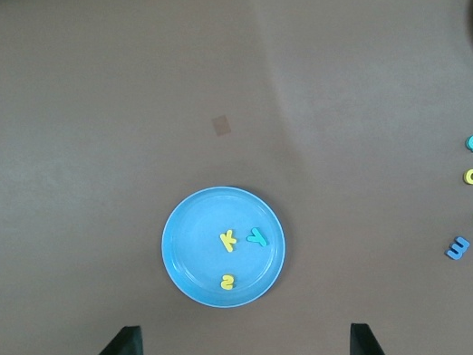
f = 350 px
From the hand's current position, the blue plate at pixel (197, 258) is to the left.
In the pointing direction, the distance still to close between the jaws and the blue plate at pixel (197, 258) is forty-one centimetres.
